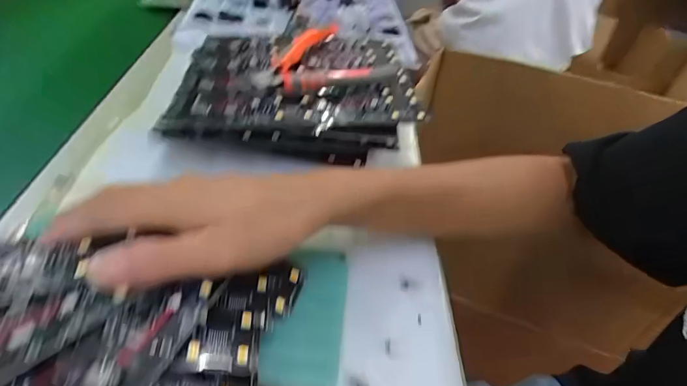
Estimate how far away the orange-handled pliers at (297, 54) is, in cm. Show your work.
Edge pixels: (263, 87), (334, 24)
Real size parallel to the image plane ~ 9.3 cm
Size in the image = sqrt((334 - 263)**2 + (87 - 24)**2) = 95 px
Focal length ~ 400 px
Distance from the camera = focal length * real size / size in the image = 400 * 9.3 / 95 = 39.2 cm
